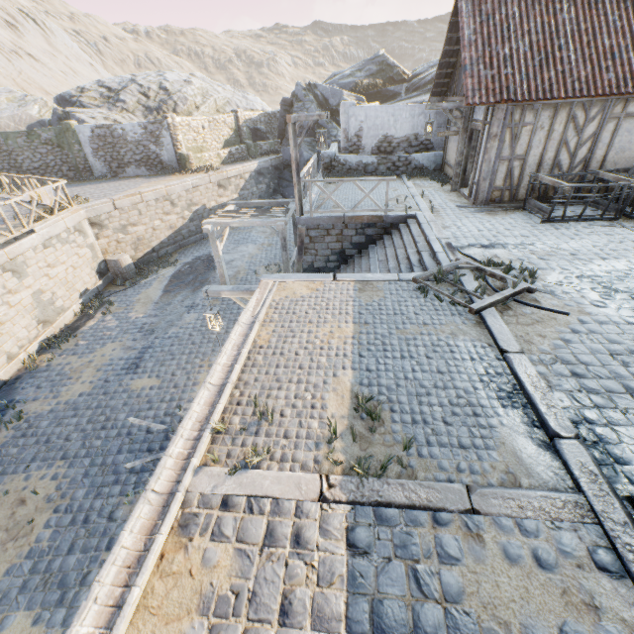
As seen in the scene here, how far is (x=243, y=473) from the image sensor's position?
11.1 feet

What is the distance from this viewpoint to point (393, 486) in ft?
10.4

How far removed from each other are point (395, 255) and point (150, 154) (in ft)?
62.2

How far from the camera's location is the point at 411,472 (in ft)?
10.9

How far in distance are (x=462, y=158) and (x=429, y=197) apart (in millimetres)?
1940

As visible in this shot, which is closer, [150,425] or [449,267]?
[449,267]

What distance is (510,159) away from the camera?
984 centimetres

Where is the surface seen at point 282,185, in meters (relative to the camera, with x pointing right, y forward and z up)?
(-2.58, 23.89, 9.89)

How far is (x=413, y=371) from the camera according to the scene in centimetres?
453

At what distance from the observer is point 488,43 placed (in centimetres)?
938

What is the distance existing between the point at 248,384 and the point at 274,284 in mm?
2963

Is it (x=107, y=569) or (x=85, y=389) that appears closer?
(x=107, y=569)

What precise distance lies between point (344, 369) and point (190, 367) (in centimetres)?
676

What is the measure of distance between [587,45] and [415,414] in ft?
39.8

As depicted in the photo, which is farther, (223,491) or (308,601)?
(223,491)

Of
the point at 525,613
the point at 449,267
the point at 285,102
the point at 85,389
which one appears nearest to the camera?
the point at 525,613

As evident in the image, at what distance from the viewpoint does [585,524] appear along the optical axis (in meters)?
2.80

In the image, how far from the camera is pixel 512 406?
12.9 ft

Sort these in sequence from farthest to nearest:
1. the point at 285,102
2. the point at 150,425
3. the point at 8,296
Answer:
the point at 285,102
the point at 8,296
the point at 150,425

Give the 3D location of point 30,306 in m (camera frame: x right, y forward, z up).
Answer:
(-9.85, 10.88, 0.36)

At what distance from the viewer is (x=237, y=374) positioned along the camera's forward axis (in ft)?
15.2

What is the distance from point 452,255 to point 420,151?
10479 millimetres

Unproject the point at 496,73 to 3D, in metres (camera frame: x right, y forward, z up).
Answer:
(5.19, 9.15, 7.02)
